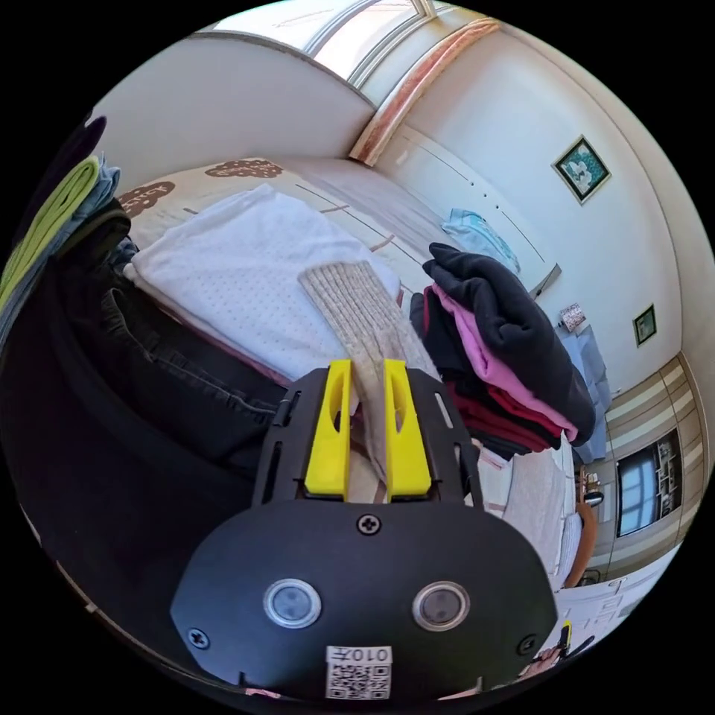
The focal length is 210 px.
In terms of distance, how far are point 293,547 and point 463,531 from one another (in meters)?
0.046

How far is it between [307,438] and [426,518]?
0.168 ft

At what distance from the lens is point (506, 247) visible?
54.17 inches

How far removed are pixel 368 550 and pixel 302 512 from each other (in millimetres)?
21

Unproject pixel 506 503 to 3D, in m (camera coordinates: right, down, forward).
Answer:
(0.354, 0.339, 0.363)

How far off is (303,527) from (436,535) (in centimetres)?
3.6

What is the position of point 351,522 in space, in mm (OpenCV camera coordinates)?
(-3, 43, 47)

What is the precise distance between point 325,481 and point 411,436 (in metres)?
0.037

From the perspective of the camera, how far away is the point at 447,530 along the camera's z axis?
0.043 m

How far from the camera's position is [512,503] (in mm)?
359

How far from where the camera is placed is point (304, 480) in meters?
0.065

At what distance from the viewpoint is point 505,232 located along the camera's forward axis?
142.1 centimetres

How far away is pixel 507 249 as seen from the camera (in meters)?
1.384

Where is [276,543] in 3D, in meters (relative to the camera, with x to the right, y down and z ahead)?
(-0.023, 0.048, 0.041)

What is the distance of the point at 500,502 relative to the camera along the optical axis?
0.356 metres

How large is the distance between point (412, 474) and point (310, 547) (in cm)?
4.1

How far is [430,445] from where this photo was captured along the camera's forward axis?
7.4 centimetres

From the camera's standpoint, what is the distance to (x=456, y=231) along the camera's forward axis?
134.0cm
